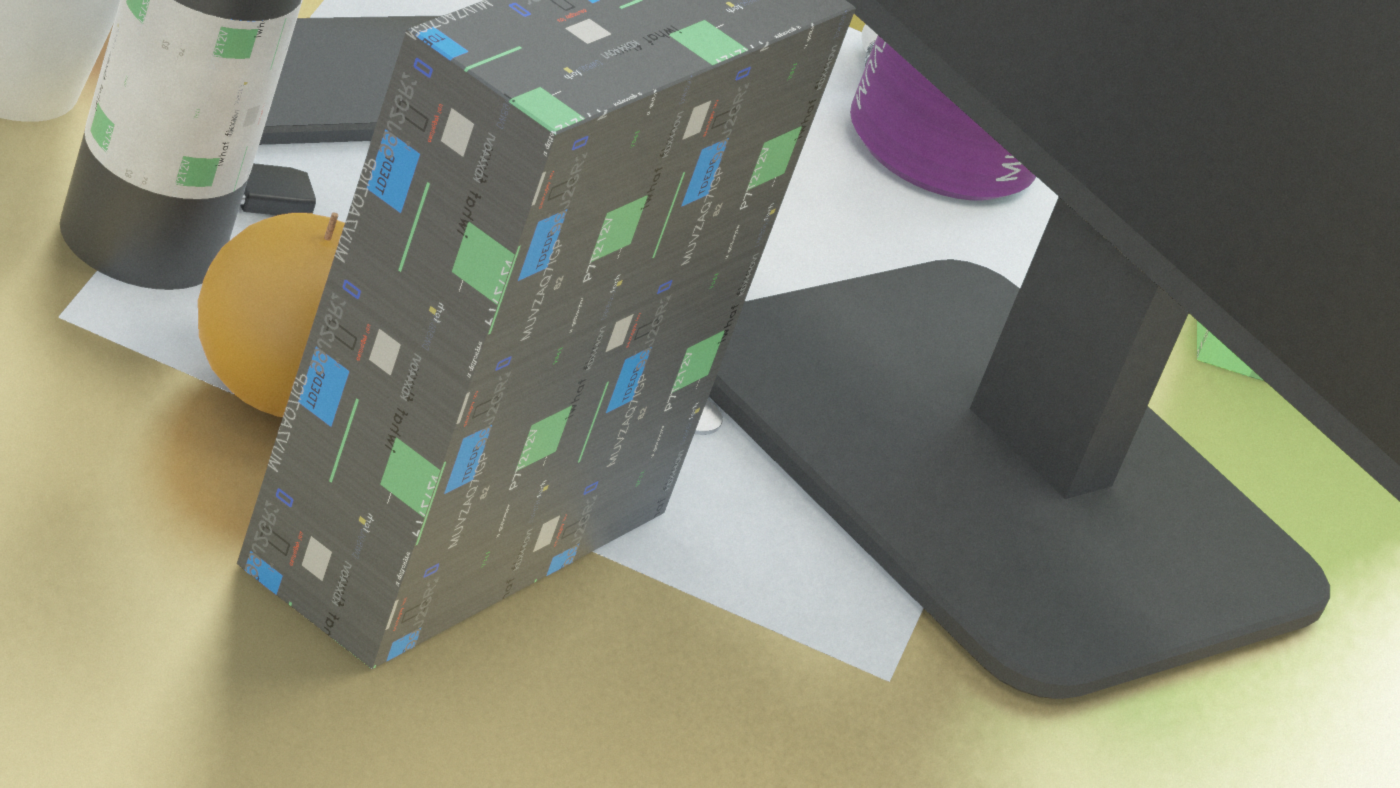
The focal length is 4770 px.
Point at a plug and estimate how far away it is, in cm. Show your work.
Position in the image: (278, 191)
Endpoints: (246, 187), (314, 194)
Size in the image = sqrt((314 - 246)**2 + (194 - 187)**2) = 68 px
Physical size ~ 2.6 cm
Distance = focal length * physical size / size in the image = 4770 * 2.6 / 68 = 182.4 cm
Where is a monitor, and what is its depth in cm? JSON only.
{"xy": [1050, 396], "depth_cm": 173.1}
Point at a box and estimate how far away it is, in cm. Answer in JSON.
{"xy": [529, 299], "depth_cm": 148.2}
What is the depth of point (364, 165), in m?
1.482
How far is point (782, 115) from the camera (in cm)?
155.4
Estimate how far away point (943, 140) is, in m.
1.882
